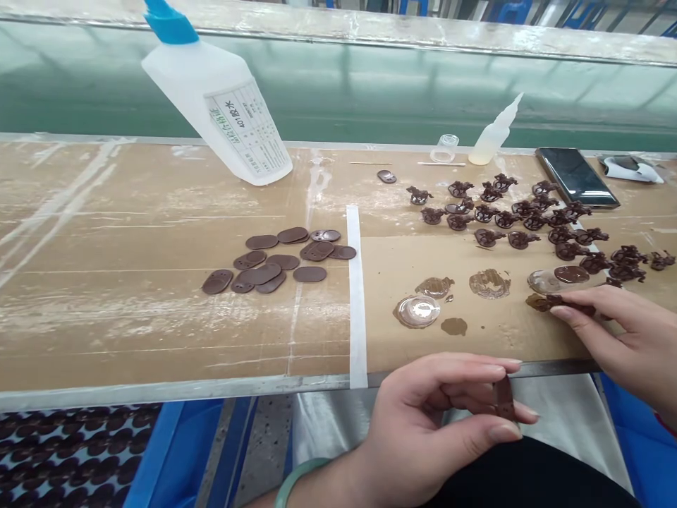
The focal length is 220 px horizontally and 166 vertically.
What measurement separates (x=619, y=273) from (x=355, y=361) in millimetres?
326

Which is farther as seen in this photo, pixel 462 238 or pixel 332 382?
pixel 462 238

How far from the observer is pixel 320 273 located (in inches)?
10.03

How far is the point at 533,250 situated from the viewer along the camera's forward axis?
23.0cm

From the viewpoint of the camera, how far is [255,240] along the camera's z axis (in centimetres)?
28.4

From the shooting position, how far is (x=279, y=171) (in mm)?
322

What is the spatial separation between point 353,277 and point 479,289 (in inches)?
5.44

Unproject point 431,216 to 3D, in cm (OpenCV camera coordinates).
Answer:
(11.5, -6.2, 26.0)

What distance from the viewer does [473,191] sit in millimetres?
297

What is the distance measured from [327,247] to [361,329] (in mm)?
123

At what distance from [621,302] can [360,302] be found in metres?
0.222

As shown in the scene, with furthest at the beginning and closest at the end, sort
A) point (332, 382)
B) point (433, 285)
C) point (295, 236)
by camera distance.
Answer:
point (295, 236) > point (433, 285) > point (332, 382)

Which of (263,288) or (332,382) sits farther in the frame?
(263,288)

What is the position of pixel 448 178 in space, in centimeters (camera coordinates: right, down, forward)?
(16.6, -15.5, 31.5)

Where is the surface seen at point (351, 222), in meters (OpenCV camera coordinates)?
(0.017, -0.054, 0.288)

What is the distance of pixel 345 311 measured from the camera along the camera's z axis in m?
0.229

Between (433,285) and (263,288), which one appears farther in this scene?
(263,288)

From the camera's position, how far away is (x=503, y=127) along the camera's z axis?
0.262 m

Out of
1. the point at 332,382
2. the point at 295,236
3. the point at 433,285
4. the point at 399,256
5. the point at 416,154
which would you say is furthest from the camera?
the point at 416,154

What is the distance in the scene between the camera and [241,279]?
261mm

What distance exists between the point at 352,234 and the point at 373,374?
0.630ft

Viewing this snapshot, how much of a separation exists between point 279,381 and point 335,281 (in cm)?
12.3

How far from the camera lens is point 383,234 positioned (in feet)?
0.889
